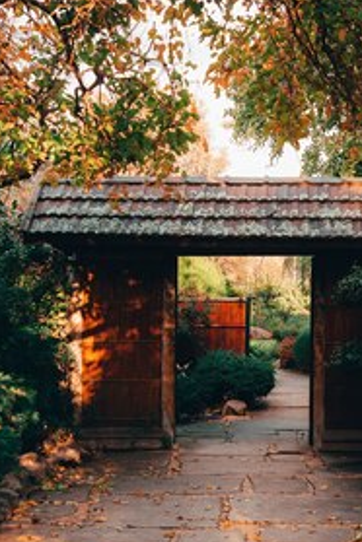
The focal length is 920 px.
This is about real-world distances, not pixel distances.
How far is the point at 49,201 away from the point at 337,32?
21.5 feet

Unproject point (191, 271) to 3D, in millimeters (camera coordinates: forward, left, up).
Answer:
(19897, -239, -6)

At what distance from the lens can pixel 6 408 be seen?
847 centimetres

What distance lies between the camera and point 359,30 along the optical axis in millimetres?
6576

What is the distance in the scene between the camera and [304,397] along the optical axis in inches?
716

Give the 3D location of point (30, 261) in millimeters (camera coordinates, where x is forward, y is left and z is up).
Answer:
(11780, 1898, 117)

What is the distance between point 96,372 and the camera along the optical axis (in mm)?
12044

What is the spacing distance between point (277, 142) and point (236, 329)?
423 inches

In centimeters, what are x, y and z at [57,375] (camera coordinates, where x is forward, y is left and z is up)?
(1148, 153, -131)

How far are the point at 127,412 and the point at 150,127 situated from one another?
6062 mm

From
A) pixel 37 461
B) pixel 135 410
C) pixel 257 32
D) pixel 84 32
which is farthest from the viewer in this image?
pixel 135 410

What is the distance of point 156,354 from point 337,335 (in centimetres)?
240

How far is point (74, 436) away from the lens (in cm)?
1182

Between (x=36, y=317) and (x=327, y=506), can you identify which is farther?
(x=36, y=317)

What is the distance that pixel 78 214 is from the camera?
11.9 meters

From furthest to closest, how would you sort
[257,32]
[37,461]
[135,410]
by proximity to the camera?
[135,410] → [37,461] → [257,32]

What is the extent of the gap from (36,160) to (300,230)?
17.8 feet

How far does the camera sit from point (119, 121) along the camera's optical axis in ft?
21.5

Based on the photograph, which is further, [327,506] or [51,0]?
[327,506]

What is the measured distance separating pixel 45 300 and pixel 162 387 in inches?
74.3

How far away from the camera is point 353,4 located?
242 inches

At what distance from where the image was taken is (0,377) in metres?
8.74
